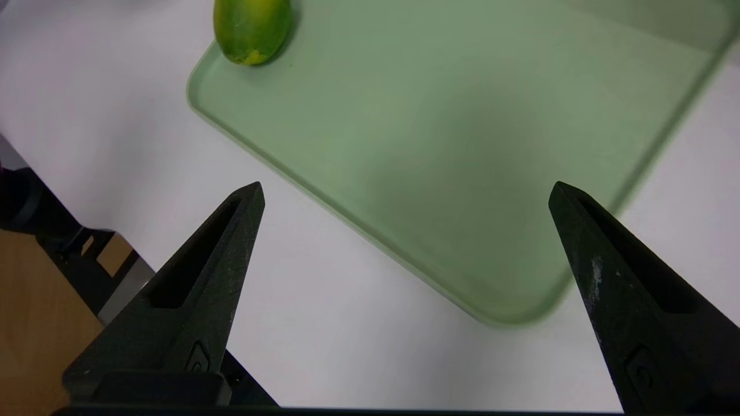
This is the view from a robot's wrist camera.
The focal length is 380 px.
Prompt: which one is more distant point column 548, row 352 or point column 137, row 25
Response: Point column 137, row 25

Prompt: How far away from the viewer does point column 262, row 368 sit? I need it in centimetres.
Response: About 29.0 centimetres

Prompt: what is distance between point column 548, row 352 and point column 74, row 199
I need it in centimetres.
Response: About 47.4 centimetres

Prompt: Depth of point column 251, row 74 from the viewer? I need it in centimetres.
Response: About 35.8 centimetres

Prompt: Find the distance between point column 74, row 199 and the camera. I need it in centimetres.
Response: About 40.1 centimetres

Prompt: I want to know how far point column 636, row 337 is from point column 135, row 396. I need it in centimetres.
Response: About 9.1 centimetres

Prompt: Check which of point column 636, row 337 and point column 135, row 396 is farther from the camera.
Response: Point column 636, row 337

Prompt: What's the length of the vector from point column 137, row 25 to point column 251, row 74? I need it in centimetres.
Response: About 19.5 centimetres

